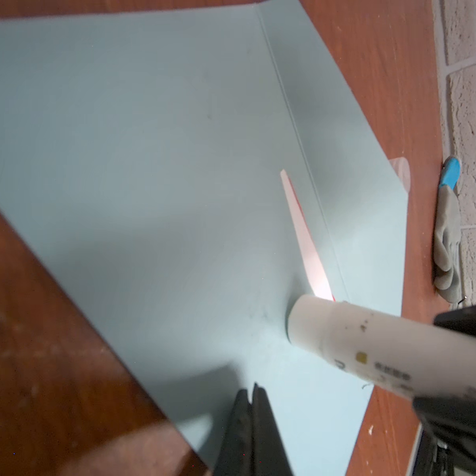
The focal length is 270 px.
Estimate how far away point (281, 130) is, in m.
0.12
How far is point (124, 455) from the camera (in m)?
0.07
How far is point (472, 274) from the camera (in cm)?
53.7
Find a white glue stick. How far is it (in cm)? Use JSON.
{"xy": [416, 359], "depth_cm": 8.4}
